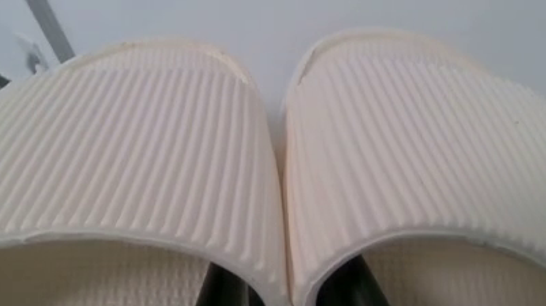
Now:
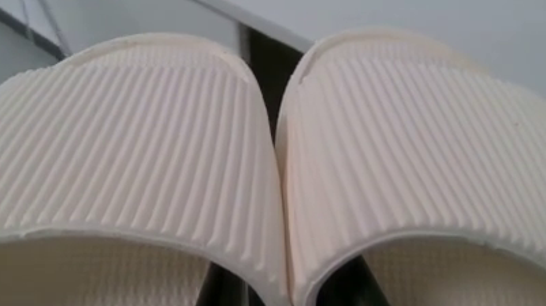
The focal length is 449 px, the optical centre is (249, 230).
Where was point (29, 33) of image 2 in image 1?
hidden
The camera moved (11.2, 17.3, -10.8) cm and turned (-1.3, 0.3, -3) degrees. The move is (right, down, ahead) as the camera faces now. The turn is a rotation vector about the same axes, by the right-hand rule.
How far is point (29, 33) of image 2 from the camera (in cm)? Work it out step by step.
Match in image 1: hidden, so can't triangulate
Estimated depth ≈ 98.0 cm
